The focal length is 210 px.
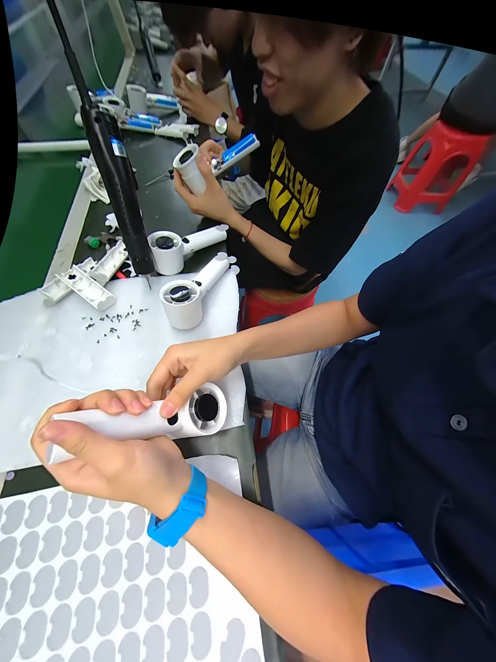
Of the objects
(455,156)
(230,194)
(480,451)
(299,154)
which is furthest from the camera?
(455,156)

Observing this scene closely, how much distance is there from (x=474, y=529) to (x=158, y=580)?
0.291 meters

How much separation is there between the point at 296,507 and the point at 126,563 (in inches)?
11.43

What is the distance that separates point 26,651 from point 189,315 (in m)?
0.371

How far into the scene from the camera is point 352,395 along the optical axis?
13.22 inches

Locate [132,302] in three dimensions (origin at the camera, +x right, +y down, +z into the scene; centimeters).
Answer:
(-20.2, -4.9, 36.4)

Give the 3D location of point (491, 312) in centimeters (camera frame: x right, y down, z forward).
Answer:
(17.8, -1.4, 15.2)

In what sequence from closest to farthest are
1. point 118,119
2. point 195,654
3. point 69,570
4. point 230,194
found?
1. point 195,654
2. point 69,570
3. point 118,119
4. point 230,194

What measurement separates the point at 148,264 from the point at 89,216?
10.40 inches

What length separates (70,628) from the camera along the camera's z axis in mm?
202

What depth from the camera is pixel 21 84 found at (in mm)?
1020

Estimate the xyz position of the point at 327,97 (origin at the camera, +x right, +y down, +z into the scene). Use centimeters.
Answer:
(13.8, -40.6, 36.3)

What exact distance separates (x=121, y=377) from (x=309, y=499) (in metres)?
0.400

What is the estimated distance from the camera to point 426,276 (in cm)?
21.4

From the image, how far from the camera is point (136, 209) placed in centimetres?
31.2

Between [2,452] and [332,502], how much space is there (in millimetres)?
505

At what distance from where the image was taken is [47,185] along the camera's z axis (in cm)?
57.7

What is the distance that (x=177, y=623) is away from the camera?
0.676 ft

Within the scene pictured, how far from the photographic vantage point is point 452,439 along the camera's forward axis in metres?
0.176

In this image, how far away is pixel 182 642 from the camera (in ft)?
0.657

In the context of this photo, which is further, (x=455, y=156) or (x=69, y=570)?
(x=455, y=156)

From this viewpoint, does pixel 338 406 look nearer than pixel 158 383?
No

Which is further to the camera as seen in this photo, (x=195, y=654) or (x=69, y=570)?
(x=69, y=570)
